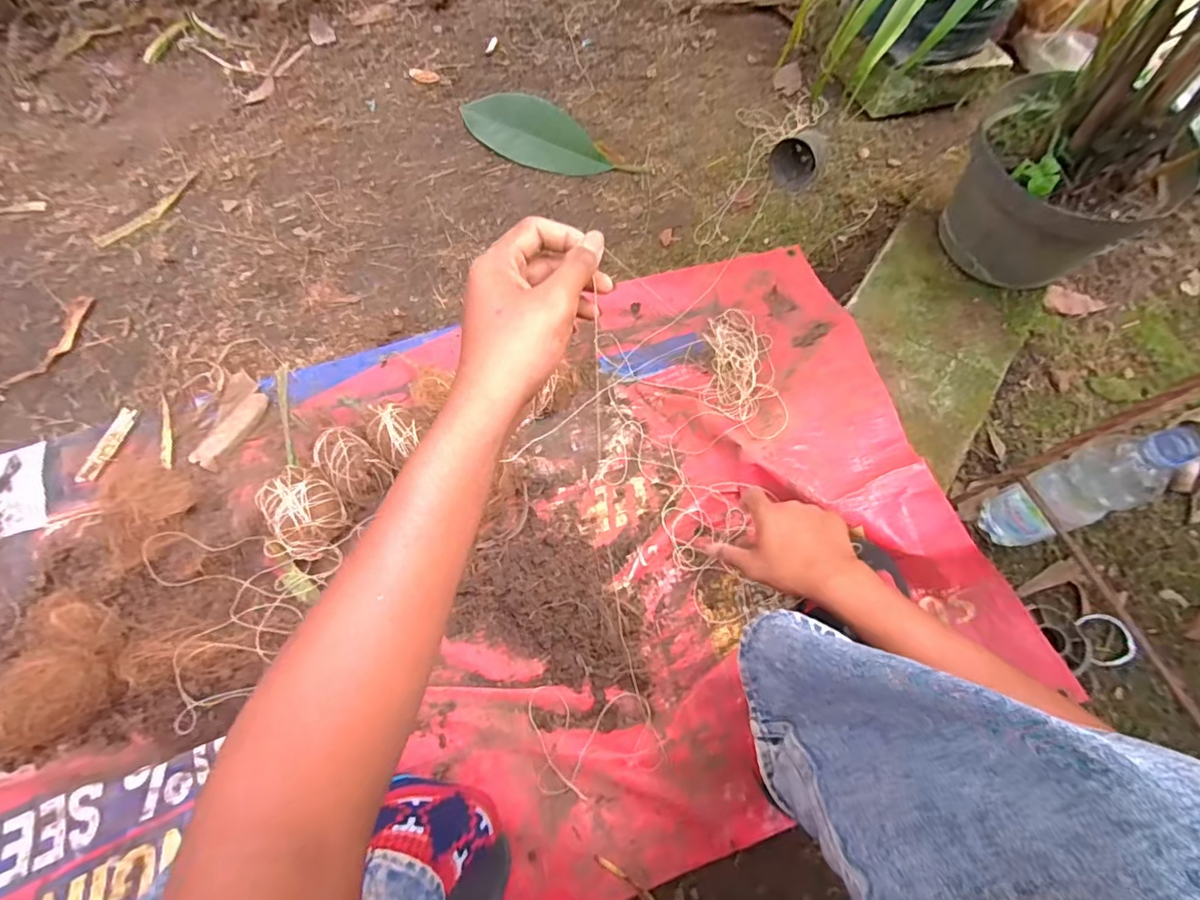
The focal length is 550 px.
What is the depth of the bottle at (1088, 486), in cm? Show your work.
Edges: (978, 524), (1199, 443)
Physical span ≈ 24.6 cm
Apparent span = √((1199 − 978)² + (524 − 443)²) = 235 px
Distance from the camera = focal length × physical span / apparent span = 550 × 24.6 / 235 = 57.6 cm
